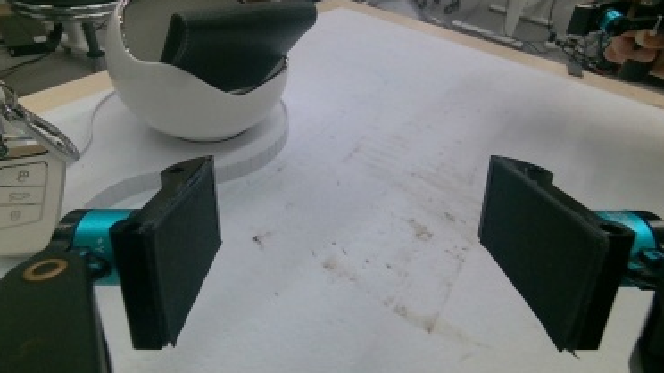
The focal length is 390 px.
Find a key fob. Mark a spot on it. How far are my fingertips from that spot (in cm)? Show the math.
Where the fingertips would meet: at (349, 202), depth ≈ 11.4 cm
Key fob: at (15, 182), depth ≈ 22.2 cm
Ahead = object depth - fingertip depth = 22.2 - 11.4 = 10.8 cm
Right of the fingertips ≈ -18.3 cm
Down from the fingertips ≈ -0.4 cm
Total distance = sqrt(ahead^2 + right^2 + down^2) = sqrt(10.8^2 + (-18.3)^2 + (-0.4)^2) = 21.3 cm
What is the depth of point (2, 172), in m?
0.216
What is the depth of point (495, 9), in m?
2.974
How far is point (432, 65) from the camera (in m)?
0.516
